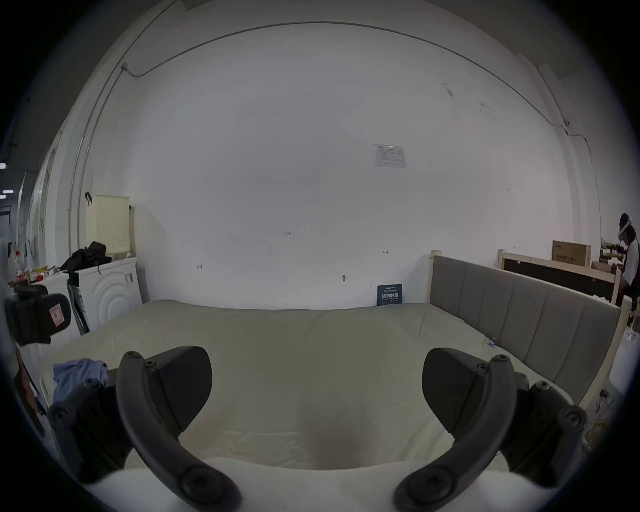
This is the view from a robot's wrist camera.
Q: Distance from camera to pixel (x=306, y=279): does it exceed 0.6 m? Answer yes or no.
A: yes
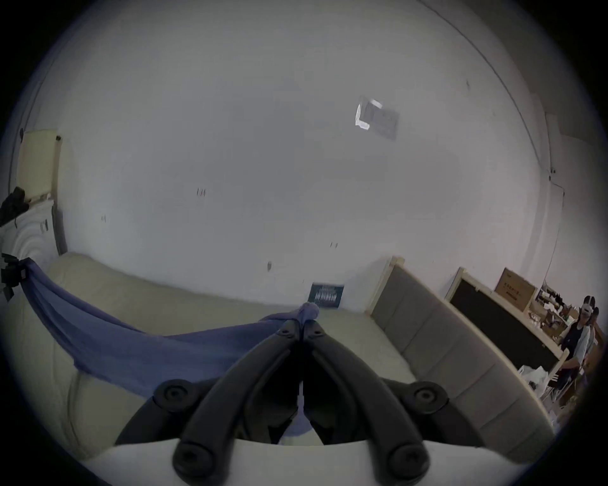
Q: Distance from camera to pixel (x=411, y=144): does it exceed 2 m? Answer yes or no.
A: no
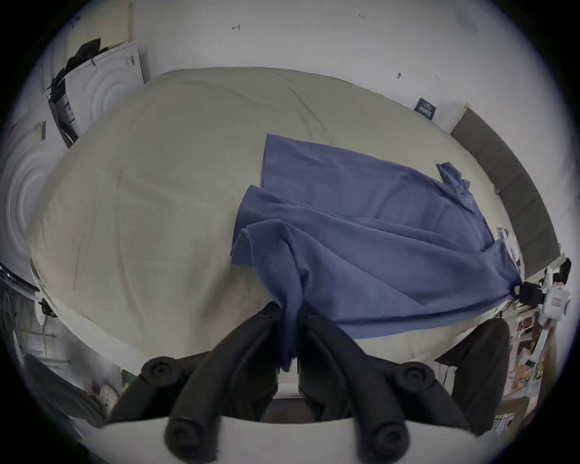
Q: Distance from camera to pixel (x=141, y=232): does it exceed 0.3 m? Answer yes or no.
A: no
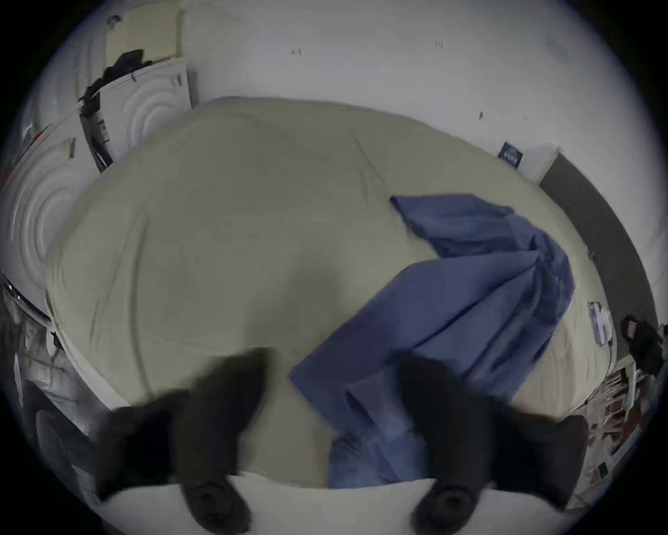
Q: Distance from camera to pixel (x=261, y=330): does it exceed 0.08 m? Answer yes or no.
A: yes
